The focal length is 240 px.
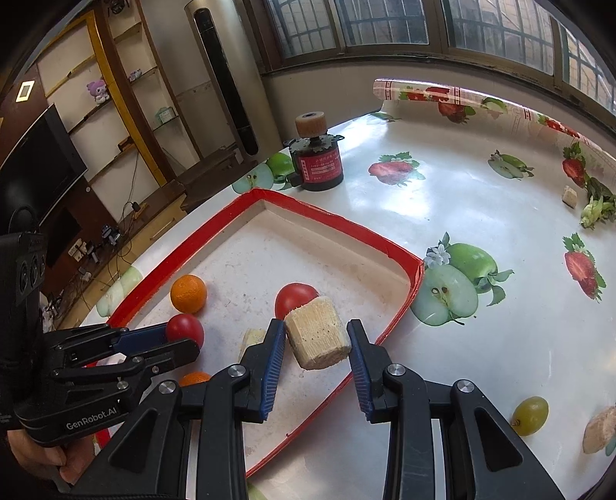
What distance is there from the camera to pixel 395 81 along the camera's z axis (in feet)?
1.01

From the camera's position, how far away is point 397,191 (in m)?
0.25

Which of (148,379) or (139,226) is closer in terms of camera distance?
(148,379)

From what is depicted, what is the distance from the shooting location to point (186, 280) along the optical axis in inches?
7.32

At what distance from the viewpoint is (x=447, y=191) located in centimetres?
23.0

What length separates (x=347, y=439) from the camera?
11.5 centimetres

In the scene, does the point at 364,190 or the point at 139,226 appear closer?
the point at 364,190

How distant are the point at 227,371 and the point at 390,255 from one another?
13.6 centimetres

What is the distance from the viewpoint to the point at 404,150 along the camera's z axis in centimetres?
30.5

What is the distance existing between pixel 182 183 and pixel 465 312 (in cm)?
148.2

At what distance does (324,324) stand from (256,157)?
75.19 inches

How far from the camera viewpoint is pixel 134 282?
23.3 cm

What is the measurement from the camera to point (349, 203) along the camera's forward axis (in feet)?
0.82

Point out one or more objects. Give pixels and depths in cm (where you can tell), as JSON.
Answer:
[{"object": "beige cut chunk", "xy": [317, 339], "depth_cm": 10.6}, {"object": "green grape", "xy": [531, 415]}, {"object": "small chunk", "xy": [569, 196]}, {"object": "wooden spool", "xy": [311, 125], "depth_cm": 21.8}]

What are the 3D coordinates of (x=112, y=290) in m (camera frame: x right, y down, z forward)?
(-0.265, 0.033, 0.225)

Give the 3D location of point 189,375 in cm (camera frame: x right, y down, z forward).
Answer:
(-8.5, 7.5, 13.3)

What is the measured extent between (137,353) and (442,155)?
403 mm

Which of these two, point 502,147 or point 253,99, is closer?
point 502,147
